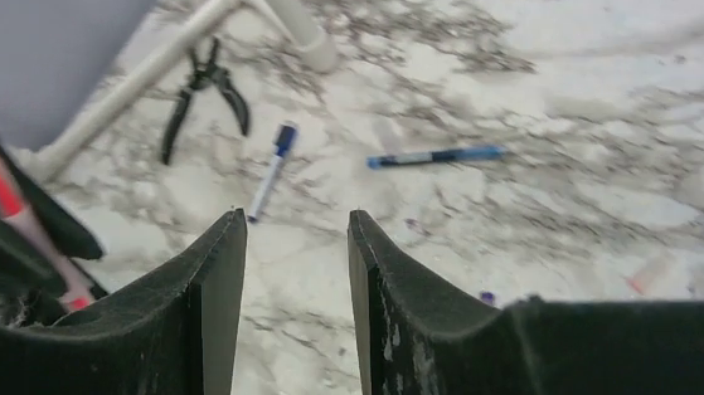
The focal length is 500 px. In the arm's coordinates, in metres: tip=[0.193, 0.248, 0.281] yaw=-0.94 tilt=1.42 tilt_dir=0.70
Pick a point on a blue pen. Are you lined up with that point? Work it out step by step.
Blue pen: at (287, 132)
Where the gripper would land if lowered vertically: (465, 354)
Offset right in the image ~ -0.138 m
Offset up in the image ~ 0.222 m
Image right, in the arm's axes = (cos(yaw), sin(yaw)) = (cos(-0.94), sin(-0.94)) = (0.590, -0.808)
Image up, in the arm's axes = (-sin(yaw), cos(yaw)) = (0.808, 0.590)
Move = offset right * image right + offset up * image up = -0.138 * (0.590, -0.808) + 0.222 * (0.808, 0.590) = (0.098, 0.242) m
Goal = tip + move = (0.193, 0.248) + (0.098, 0.242) = (0.291, 0.490) m
Length of the move = sqrt(0.098**2 + 0.242**2) = 0.261 m
Lined up (within 0.02 m)? 0.261 >= 0.02, so no
